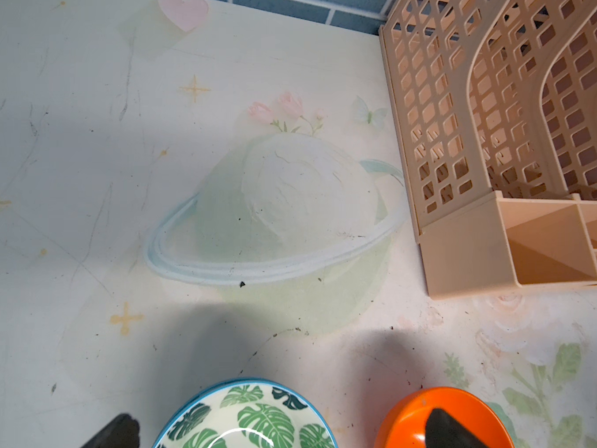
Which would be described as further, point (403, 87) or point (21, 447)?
point (403, 87)

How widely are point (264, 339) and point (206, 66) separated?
0.27 meters

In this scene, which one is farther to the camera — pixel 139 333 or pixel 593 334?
pixel 593 334

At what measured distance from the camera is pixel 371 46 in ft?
1.29

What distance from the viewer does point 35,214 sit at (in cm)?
22.7

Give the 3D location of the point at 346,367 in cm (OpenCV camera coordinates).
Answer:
(4.2, 12.0, 26.0)

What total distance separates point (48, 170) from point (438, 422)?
311 millimetres

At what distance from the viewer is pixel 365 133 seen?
13.63 inches

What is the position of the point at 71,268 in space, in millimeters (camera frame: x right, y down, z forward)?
(-180, 33, 223)

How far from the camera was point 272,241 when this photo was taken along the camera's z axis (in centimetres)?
27.6

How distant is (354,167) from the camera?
0.33 meters

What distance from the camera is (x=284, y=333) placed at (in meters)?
0.25

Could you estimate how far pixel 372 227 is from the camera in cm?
31.1

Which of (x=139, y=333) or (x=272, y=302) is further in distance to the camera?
(x=272, y=302)

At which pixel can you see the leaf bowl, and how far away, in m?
(241, 440), 0.200 m

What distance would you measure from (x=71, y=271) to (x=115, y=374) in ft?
0.27

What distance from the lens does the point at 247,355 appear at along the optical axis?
9.43 inches

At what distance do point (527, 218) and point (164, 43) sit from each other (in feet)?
1.26
